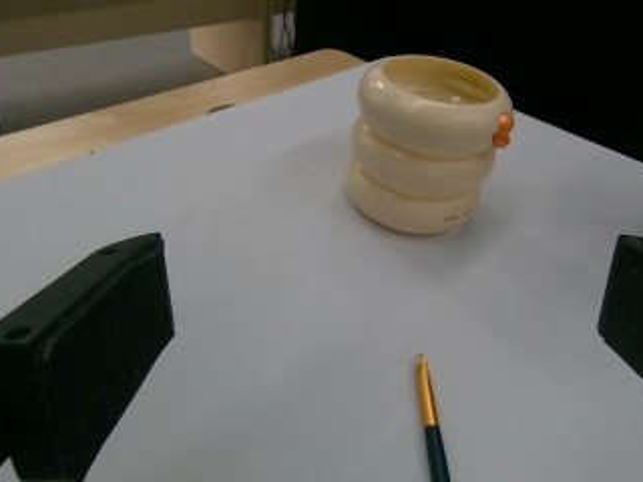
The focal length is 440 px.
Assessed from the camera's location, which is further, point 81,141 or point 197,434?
point 81,141

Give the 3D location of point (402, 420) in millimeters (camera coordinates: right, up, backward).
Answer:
(40, -89, -214)

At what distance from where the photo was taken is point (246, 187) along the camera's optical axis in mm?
338

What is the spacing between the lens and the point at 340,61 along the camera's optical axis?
23.52 inches

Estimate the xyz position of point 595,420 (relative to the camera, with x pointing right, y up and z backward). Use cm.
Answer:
(14.4, -9.5, -22.2)

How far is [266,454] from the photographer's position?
0.644ft

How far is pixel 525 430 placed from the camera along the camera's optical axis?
21.5 centimetres

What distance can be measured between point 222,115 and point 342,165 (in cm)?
13.3

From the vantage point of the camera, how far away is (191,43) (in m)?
2.26

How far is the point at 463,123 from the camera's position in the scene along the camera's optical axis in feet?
0.82

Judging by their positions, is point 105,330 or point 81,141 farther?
point 81,141

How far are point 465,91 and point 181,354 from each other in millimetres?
251

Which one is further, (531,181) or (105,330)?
(531,181)

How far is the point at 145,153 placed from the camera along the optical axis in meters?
0.36

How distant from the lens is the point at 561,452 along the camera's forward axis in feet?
0.68

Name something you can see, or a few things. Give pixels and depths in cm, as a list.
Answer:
- pen [431,416]: 20.9 cm
- holder [429,141]: 26.0 cm

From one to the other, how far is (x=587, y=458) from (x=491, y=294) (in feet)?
0.34
